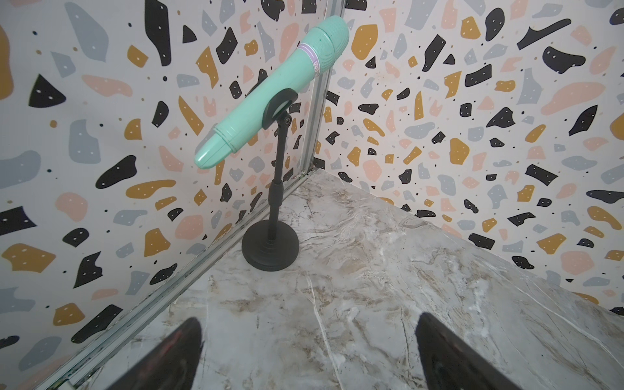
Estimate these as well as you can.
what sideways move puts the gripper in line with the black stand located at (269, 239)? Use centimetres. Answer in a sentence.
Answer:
The sideways correction needed to align the end effector with the black stand located at (269, 239) is 7.5 centimetres left.
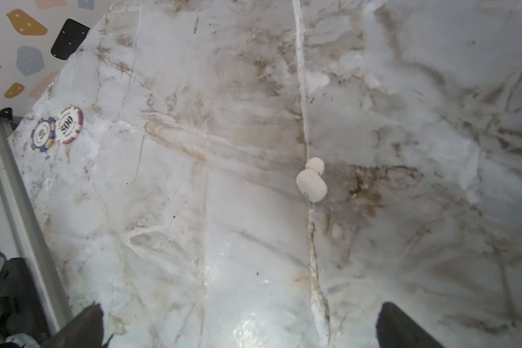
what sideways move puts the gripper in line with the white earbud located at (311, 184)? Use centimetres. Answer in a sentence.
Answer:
The sideways correction needed to align the end effector with the white earbud located at (311, 184) is 4.5 centimetres right.
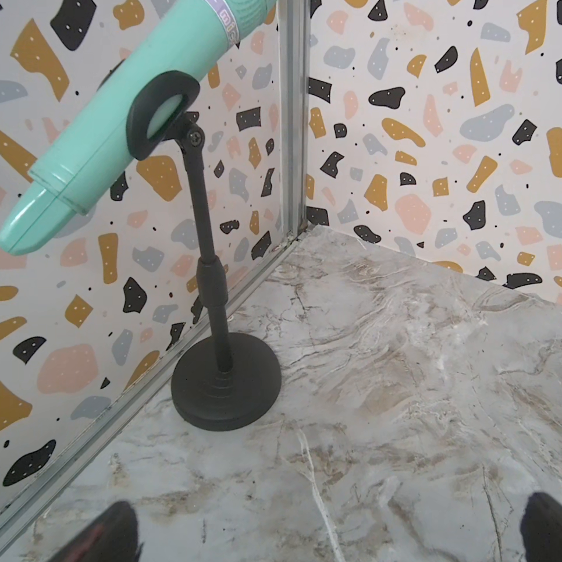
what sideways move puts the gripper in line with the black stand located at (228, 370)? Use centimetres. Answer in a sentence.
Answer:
The sideways correction needed to align the end effector with the black stand located at (228, 370) is 10.5 centimetres left.
